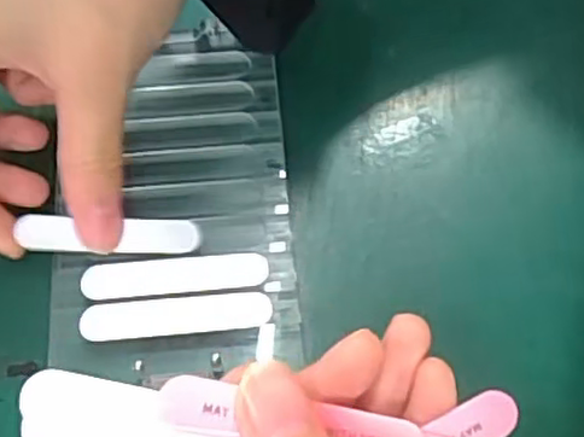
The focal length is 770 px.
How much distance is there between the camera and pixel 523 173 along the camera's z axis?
24.3 centimetres

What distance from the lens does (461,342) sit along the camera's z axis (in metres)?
0.220

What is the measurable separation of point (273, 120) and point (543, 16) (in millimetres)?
110

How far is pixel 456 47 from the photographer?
27.0 centimetres

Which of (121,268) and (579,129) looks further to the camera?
(579,129)

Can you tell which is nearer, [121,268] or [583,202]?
[121,268]

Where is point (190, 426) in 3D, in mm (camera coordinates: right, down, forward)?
(-18, 37, 137)

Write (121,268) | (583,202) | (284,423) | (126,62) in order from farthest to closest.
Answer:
1. (583,202)
2. (121,268)
3. (126,62)
4. (284,423)

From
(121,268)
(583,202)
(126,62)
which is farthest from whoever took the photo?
(583,202)

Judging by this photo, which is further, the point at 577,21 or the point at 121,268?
the point at 577,21

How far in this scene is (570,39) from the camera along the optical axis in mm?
270

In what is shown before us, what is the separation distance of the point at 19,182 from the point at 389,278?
111 mm

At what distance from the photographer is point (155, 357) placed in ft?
0.671

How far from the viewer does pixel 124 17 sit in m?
0.181

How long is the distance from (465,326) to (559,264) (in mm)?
35

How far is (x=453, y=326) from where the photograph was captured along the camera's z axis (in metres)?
0.222

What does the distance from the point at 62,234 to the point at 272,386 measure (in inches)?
4.20

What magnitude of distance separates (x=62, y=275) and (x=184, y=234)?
3.5 centimetres

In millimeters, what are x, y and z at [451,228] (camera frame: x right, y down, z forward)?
(49, 3, 235)

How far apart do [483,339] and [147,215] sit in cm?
10.3

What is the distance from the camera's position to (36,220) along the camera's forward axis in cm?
22.0

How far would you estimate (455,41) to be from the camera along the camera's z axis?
271mm

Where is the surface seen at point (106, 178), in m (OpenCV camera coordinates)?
(-0.050, -0.011, 0.207)
